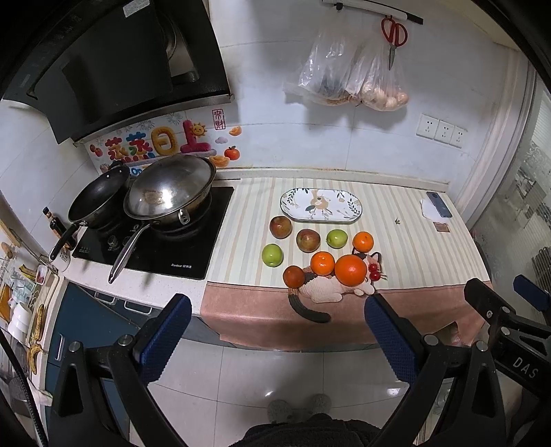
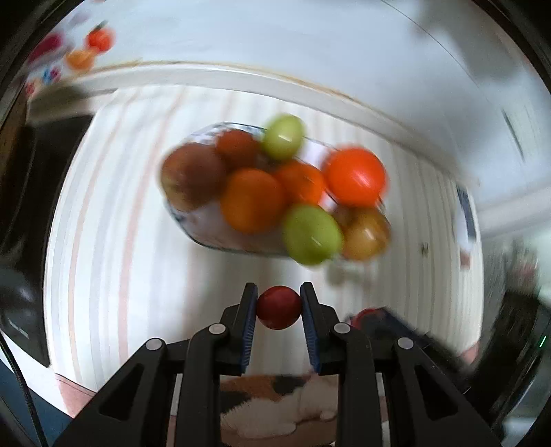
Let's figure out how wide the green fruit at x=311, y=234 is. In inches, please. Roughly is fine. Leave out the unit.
2
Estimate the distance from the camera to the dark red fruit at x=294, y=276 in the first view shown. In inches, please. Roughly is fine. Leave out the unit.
20
